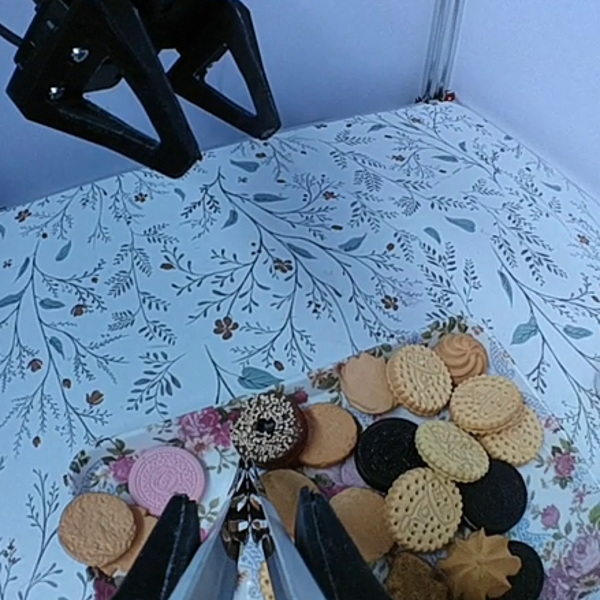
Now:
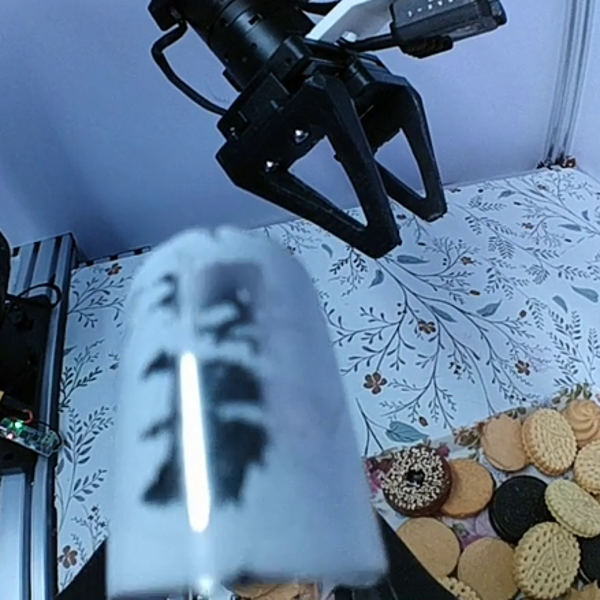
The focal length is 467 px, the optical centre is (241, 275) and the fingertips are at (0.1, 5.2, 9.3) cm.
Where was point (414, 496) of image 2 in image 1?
[265, 447]
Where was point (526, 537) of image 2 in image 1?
[396, 486]
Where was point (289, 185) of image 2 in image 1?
[80, 111]
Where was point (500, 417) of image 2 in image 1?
[361, 356]
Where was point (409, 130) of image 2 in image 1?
[233, 45]
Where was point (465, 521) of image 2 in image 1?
[329, 470]
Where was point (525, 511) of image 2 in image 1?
[395, 457]
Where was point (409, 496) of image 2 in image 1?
[259, 448]
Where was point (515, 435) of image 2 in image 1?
[379, 374]
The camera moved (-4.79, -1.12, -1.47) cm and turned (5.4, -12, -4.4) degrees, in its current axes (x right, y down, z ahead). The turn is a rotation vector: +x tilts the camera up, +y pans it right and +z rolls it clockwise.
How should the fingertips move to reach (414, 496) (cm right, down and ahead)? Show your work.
Same point in image 1: (265, 447)
Lens distortion: too large to triangulate
Depth by eye ≈ 24.1 cm
Right of the camera ≈ 10.2 cm
Down from the camera ≈ 13.1 cm
From the fingertips = (right, down, depth) - fingertips = (10.2, 13.1, 24.1) - (0.1, 5.2, 9.3) = (10.1, 7.9, 14.8) cm
Would the fingertips close on that exact spot? no
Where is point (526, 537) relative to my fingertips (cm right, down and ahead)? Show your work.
Same point in image 1: (396, 486)
Lens distortion: too large to triangulate
Depth by eye ≈ 20.1 cm
Right of the camera ≈ 16.2 cm
Down from the camera ≈ 14.9 cm
From the fingertips = (right, down, depth) - fingertips = (16.2, 14.9, 20.1) - (0.1, 5.2, 9.3) = (16.1, 9.7, 10.8) cm
Would the fingertips close on that exact spot? no
